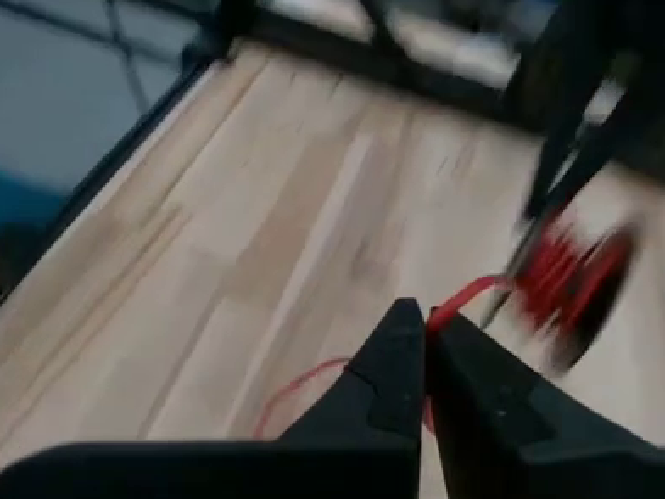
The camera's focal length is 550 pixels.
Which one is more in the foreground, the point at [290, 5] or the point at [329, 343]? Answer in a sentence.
From the camera's viewpoint, the closer of the point at [290, 5] and the point at [329, 343] is the point at [329, 343].
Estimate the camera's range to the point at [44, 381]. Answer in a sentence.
Looking through the camera, the point at [44, 381] is about 0.385 m away.
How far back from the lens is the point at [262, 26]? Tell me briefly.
The camera depth at the point at [262, 26] is 0.670 m.
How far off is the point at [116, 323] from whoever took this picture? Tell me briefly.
The point at [116, 323] sits 0.418 m from the camera.
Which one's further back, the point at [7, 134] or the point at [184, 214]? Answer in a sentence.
Seen from the camera, of the point at [7, 134] and the point at [184, 214] the further one is the point at [7, 134].
